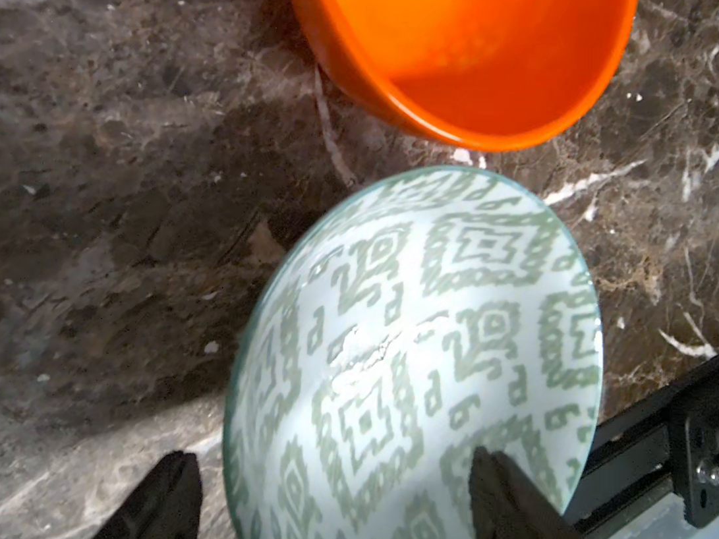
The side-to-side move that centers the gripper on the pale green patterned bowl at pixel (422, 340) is 3.3 centimeters to the right.
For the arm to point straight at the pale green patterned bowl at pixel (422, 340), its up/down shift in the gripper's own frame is 2.4 centimeters down.
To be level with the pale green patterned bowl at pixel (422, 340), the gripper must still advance 6.7 centimeters.
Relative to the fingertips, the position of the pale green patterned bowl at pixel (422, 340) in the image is higher.
